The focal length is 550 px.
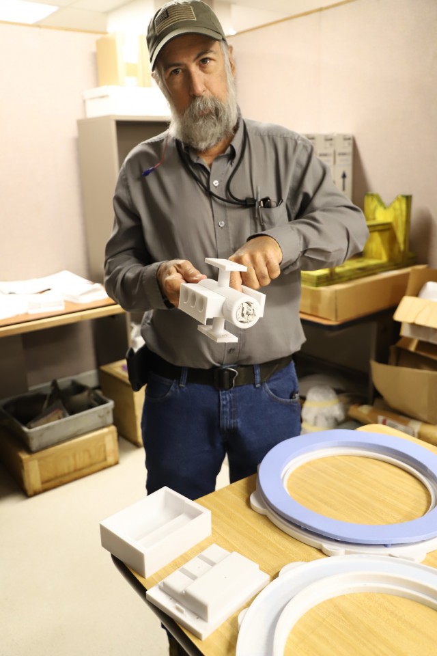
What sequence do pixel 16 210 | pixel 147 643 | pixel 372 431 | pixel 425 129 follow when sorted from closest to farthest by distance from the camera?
pixel 372 431 → pixel 147 643 → pixel 425 129 → pixel 16 210

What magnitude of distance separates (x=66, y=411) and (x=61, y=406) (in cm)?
9

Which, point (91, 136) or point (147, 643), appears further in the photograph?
point (91, 136)

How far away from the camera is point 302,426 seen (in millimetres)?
2699

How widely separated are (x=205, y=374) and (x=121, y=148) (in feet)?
7.07

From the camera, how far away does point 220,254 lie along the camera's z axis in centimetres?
143

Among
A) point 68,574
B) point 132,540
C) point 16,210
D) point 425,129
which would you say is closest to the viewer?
point 132,540

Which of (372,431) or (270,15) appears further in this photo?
(270,15)

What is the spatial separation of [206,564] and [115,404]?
7.73 ft

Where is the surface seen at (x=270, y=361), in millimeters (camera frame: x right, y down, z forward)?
(137, 88, 1478)

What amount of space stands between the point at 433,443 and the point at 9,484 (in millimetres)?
1980

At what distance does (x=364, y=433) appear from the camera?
1.21m

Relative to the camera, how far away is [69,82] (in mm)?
3061

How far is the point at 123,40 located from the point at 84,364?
1.86 meters

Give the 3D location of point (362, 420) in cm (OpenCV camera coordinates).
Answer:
(67, 43, 258)

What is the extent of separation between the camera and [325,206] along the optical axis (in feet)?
4.72

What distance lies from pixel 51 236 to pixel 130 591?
78.4 inches

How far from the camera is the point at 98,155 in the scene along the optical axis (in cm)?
296

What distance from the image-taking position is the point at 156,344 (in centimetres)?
150

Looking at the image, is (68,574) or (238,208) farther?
(68,574)

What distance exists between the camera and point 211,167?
1.45 m

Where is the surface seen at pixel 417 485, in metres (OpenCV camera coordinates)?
(0.38, 0.30, 1.05)

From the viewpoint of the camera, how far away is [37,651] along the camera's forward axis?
178 centimetres
